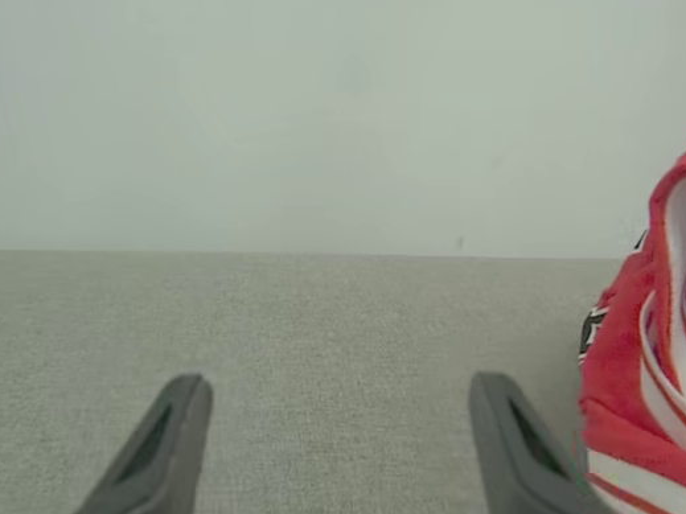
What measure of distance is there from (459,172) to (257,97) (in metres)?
0.224

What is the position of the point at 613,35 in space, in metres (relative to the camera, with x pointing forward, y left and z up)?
(0.660, -0.262, 0.216)

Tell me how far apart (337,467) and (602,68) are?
0.570 meters

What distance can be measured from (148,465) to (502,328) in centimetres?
28.4

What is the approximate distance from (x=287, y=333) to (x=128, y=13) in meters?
0.407

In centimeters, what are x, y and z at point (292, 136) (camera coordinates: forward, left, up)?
(66.2, 5.2, 11.9)

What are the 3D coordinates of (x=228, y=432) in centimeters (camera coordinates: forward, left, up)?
(25.4, 4.6, -7.0)

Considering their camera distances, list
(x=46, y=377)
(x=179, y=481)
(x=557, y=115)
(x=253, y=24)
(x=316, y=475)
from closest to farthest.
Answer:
(x=179, y=481)
(x=316, y=475)
(x=46, y=377)
(x=253, y=24)
(x=557, y=115)

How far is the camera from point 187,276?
0.377 meters

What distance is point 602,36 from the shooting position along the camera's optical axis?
0.658 meters

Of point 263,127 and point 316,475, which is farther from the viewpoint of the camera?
point 263,127

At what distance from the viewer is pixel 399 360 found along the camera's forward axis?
308mm

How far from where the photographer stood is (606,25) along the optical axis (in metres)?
0.654

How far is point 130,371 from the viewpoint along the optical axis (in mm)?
286

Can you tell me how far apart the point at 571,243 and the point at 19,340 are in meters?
0.613

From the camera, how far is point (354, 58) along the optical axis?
0.636 metres

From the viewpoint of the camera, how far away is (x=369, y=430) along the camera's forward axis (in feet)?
0.856

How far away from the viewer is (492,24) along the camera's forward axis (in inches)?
25.17

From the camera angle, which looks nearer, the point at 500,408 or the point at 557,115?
the point at 500,408

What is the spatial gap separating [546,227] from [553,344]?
439 mm

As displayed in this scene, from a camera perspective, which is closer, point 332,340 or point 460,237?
point 332,340

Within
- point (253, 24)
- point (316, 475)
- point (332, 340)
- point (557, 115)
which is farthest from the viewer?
point (557, 115)

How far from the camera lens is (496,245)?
2.444 ft
